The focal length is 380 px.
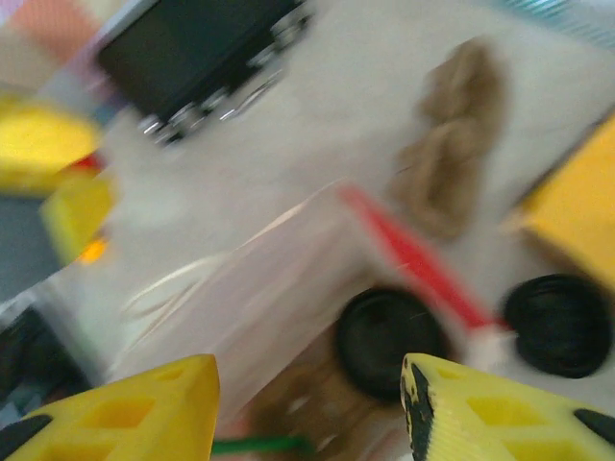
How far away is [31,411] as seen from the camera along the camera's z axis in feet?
1.505

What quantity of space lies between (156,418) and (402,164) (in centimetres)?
38.2

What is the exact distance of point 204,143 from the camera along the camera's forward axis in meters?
0.557

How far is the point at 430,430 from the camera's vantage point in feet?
0.240

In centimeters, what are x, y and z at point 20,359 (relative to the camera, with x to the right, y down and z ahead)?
(-33.0, 15.0, 43.7)

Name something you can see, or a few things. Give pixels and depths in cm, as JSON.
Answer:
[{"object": "loose black lid", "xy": [559, 326], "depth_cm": 34.9}]

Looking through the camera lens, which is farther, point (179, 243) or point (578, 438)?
point (179, 243)

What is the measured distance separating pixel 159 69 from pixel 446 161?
1.355 feet

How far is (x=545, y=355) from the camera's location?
33.8 cm

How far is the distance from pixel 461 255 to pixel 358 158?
0.570ft

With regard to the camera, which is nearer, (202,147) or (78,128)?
(78,128)

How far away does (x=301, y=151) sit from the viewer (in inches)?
20.15

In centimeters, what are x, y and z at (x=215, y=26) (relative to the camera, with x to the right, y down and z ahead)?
(-12.5, -29.5, 53.7)

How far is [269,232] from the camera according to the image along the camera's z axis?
0.202 metres

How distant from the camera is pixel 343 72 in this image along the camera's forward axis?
1.761ft

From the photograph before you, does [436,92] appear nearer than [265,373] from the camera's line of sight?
No

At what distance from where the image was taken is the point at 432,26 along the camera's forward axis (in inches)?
20.69

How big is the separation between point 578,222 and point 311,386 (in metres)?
0.308
